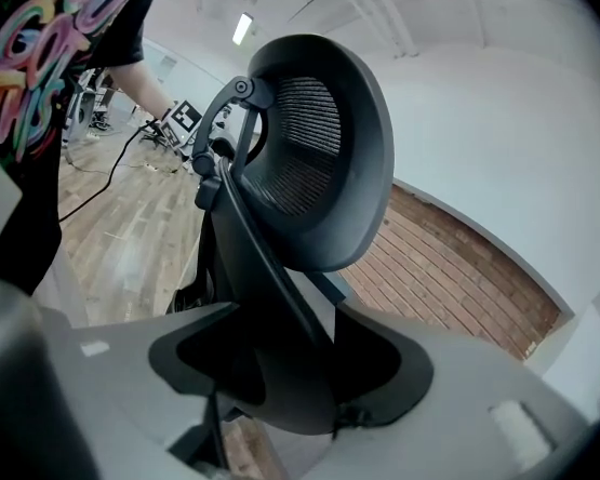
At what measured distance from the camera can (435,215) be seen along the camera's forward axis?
28.81 inches

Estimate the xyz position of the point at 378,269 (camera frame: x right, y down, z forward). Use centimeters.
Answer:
(44.4, 17.1, 88.1)

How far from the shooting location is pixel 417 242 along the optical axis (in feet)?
2.528

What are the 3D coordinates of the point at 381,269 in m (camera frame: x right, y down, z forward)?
(0.453, 0.170, 0.873)

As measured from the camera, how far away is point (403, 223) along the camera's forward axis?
847mm

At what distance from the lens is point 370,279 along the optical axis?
2.946 feet

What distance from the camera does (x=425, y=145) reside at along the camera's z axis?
0.726m

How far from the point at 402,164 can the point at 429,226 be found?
0.381 m

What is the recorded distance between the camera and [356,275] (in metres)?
0.965

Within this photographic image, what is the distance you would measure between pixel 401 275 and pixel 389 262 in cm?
9.6

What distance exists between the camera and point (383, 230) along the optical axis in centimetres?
92.2

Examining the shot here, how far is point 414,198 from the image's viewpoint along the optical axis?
2.710 feet

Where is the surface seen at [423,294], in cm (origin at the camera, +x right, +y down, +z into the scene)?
(60.0, 27.3, 69.0)

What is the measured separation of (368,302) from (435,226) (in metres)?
0.537

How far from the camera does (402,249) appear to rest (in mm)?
819
